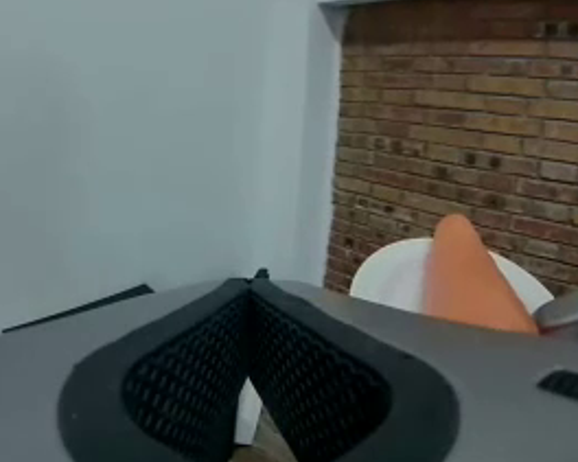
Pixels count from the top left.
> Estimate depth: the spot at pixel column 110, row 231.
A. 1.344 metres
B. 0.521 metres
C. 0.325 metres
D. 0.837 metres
D
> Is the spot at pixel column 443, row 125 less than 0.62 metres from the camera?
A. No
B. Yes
A
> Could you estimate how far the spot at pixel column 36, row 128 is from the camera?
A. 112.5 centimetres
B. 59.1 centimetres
B
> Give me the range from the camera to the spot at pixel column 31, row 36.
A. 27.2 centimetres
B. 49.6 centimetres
B
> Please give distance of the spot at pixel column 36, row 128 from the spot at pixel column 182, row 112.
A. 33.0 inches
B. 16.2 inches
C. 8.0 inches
B
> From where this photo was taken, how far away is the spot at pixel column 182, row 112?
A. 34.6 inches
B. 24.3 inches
A
